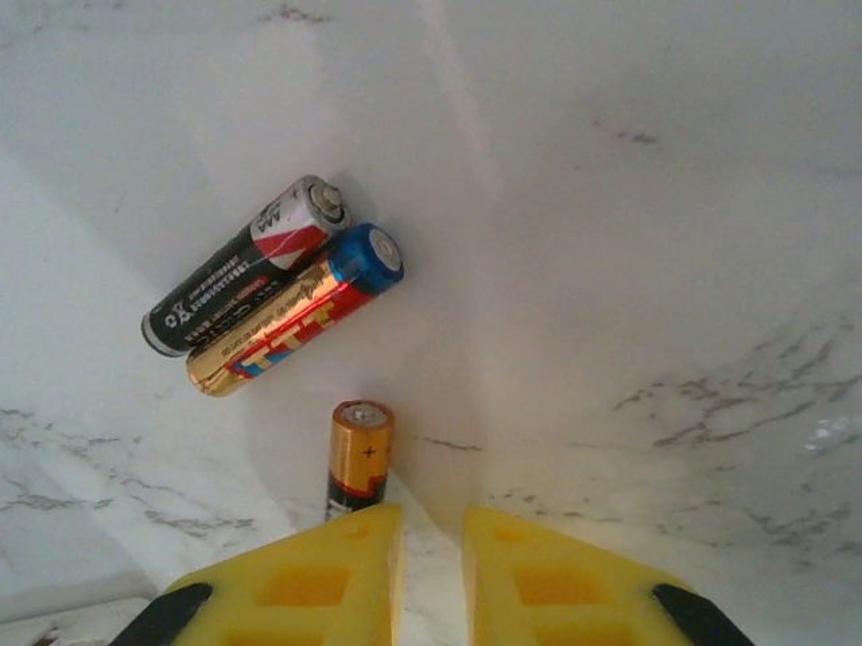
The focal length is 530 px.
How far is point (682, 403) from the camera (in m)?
0.08
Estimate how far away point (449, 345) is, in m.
0.08
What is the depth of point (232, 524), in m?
0.11
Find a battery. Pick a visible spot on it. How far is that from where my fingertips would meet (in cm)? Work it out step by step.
Where the fingertips would meet: at (434, 531), depth ≈ 9.3 cm
Battery: at (264, 255), depth ≈ 7.8 cm
Ahead = object depth - fingertip depth = 7.8 - 9.3 = -1.5 cm
Right of the fingertips ≈ -2.5 cm
Down from the fingertips ≈ -4.7 cm
Straight-line distance = sqrt(ahead^2 + right^2 + down^2) = sqrt((-1.5)^2 + (-2.5)^2 + (-4.7)^2) = 5.5 cm
